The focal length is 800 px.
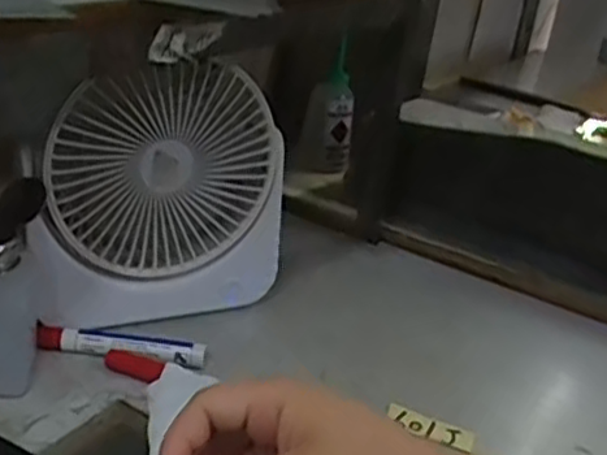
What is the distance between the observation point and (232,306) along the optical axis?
61.4 centimetres

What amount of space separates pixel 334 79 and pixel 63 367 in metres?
0.515

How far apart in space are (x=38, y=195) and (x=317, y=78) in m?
0.493

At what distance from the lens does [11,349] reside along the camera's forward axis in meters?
0.493

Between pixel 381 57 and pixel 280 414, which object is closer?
pixel 280 414

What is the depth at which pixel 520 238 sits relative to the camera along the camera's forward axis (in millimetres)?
819

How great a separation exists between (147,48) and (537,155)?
441mm

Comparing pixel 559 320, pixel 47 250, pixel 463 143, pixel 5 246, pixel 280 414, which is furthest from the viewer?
pixel 463 143

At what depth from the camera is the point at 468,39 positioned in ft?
5.071

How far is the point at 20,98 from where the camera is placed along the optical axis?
59.9 cm

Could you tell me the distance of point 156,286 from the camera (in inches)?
22.81

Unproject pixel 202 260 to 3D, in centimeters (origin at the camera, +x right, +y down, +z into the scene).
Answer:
(-7.5, 2.5, 58.9)

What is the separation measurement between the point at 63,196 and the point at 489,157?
1.423 ft

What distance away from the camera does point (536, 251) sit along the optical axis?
81.4 cm

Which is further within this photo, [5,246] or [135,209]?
[135,209]

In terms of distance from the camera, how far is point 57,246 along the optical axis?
537 millimetres

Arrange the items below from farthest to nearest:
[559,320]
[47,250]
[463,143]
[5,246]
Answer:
[463,143]
[559,320]
[47,250]
[5,246]

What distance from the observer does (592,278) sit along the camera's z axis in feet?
2.462

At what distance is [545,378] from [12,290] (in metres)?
0.429

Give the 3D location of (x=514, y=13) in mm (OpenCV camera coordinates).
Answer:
(416, -423, 1597)

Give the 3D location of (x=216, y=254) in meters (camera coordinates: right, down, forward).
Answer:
(-0.065, 0.020, 0.594)

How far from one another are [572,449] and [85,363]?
1.060 feet
